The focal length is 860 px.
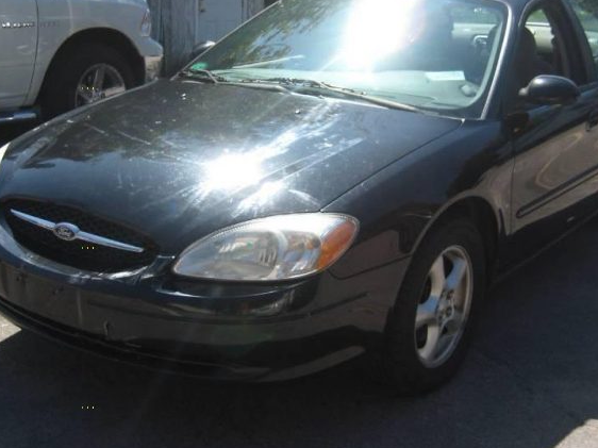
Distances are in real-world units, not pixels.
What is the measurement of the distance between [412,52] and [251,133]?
41.3 inches

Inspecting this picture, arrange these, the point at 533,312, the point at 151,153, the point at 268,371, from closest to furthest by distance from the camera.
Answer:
the point at 268,371 → the point at 151,153 → the point at 533,312

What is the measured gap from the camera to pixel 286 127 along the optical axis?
3.51 m

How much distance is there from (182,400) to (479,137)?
1.61m

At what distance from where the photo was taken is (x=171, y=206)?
2.97 meters

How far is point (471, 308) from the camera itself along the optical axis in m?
3.64

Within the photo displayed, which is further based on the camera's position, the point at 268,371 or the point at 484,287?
the point at 484,287

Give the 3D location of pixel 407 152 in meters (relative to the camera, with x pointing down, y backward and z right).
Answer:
(-0.27, -3.30, 0.42)

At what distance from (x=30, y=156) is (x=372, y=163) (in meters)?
1.42

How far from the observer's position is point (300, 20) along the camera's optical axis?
4524 millimetres

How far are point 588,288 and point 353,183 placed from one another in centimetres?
229

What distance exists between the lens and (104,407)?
3275 mm

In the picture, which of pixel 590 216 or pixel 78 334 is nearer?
pixel 78 334

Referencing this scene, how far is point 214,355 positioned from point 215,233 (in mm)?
399

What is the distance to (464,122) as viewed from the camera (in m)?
3.64

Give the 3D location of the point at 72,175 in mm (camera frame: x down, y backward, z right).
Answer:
(-186, -3263, -859)

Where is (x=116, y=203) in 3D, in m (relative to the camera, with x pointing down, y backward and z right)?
(-0.07, -3.03, -0.64)

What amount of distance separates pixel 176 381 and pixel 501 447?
127 cm

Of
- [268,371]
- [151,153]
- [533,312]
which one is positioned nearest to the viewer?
[268,371]

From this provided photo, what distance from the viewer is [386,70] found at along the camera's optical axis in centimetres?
400

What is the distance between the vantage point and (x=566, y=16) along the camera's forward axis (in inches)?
184

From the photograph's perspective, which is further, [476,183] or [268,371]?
[476,183]

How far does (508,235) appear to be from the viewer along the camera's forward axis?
12.7 feet
